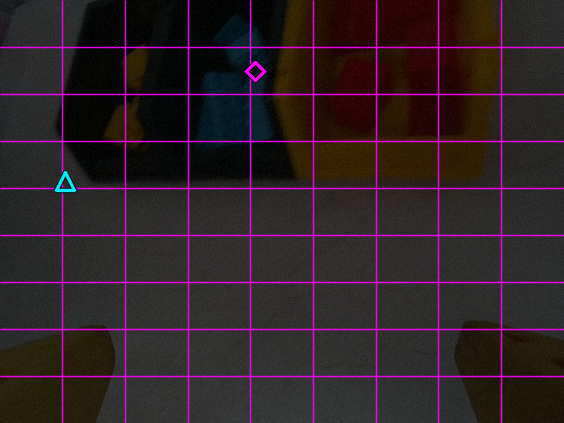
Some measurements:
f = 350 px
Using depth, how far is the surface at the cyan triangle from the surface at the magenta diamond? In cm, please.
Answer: 29.4 centimeters
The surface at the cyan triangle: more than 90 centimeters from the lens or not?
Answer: no
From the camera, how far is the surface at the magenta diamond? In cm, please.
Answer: 31.4 centimeters
